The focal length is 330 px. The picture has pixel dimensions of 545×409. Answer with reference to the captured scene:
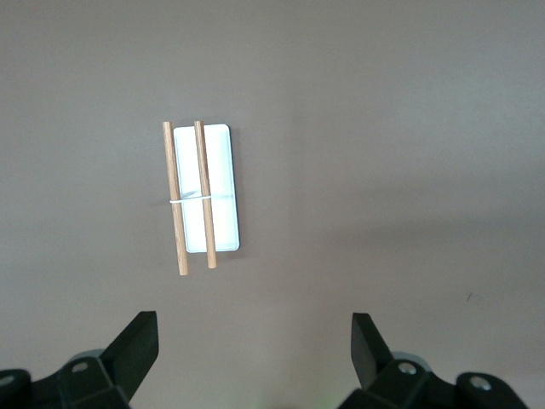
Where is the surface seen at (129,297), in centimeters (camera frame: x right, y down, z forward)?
(-29.8, 18.4, 67.4)

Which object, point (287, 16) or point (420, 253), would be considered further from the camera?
point (420, 253)

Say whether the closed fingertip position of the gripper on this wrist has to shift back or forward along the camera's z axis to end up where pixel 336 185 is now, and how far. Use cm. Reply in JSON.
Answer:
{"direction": "forward", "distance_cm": 45.8}

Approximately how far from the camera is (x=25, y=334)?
0.695m

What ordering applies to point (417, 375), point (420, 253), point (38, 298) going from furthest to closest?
point (38, 298)
point (420, 253)
point (417, 375)

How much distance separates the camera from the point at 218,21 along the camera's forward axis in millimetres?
587

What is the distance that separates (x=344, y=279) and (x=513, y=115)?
0.430 meters

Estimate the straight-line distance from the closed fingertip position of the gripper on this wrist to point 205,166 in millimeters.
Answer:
415

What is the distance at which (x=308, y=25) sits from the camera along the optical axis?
58.2 cm

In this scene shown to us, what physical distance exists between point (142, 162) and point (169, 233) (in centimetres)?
14.6

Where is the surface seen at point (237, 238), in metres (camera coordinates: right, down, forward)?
(-0.073, 0.058, 0.635)

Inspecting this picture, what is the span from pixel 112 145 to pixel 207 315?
0.384m

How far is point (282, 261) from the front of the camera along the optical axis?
64.9 cm

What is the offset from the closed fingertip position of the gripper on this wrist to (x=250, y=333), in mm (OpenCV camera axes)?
(-40, 195, 510)

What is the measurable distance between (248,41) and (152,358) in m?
0.575

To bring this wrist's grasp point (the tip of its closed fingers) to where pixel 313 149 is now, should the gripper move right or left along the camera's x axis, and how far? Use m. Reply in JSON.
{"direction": "right", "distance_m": 0.082}

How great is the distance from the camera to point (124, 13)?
0.592m

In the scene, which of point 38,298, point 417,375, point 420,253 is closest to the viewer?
point 417,375

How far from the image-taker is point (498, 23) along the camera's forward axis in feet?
1.867

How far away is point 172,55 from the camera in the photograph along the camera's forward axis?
599 millimetres

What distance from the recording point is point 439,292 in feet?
2.117

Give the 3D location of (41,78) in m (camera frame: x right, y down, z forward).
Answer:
(-0.440, -0.243, 0.615)

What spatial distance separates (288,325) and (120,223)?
0.392 m

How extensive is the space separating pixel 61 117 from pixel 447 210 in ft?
2.474

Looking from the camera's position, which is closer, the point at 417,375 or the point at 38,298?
the point at 417,375

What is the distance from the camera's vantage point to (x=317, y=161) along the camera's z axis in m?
0.617
